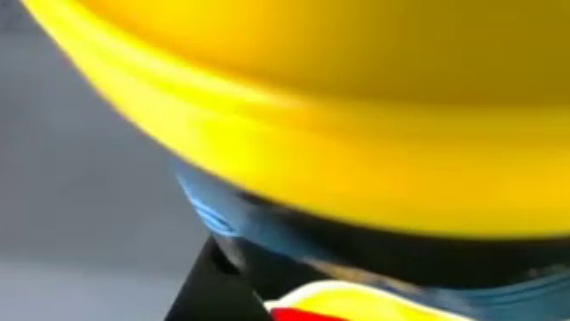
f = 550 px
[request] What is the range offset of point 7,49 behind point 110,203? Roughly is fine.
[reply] 7 cm
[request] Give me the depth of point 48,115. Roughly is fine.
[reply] 36 cm
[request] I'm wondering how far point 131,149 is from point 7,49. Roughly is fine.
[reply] 13 cm
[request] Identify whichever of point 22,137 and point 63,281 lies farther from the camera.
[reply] point 22,137
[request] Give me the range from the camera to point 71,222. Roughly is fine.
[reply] 32 cm
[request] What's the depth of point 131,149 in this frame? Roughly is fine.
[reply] 34 cm
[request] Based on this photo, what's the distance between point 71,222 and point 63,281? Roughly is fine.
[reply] 3 cm
